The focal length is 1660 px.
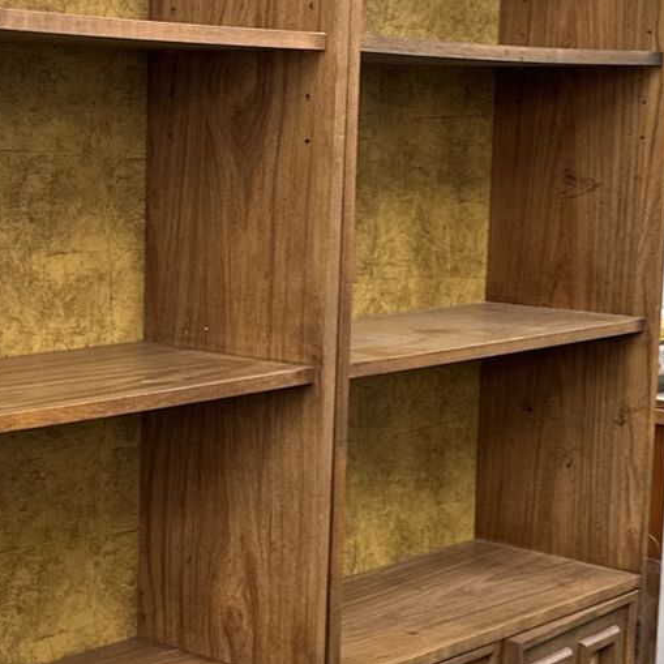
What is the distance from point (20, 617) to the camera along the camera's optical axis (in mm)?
2367

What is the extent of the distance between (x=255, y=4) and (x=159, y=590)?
2.90 feet

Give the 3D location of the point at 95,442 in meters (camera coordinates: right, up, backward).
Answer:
(-0.35, -0.17, -2.46)

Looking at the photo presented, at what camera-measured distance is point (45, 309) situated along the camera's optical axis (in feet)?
7.72

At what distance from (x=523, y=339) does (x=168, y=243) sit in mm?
609

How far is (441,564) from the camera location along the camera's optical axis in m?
3.05

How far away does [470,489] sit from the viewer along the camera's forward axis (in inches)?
127

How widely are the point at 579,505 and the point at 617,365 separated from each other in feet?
0.91

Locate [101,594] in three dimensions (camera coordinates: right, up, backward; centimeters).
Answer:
(-35, -40, -249)

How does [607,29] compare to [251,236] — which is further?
[607,29]

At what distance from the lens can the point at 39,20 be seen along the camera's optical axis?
185 centimetres

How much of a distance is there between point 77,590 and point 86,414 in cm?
58

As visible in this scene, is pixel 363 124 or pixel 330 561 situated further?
pixel 363 124

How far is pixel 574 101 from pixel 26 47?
113 centimetres

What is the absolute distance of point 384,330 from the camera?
2761mm

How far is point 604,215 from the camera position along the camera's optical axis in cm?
300

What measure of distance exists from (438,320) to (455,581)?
466 mm

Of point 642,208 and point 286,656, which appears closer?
point 286,656

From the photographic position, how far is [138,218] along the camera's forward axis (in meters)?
2.48

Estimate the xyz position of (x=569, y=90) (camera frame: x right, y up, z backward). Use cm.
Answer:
(43, 43, -303)

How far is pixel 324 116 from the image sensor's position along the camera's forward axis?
2.25 metres
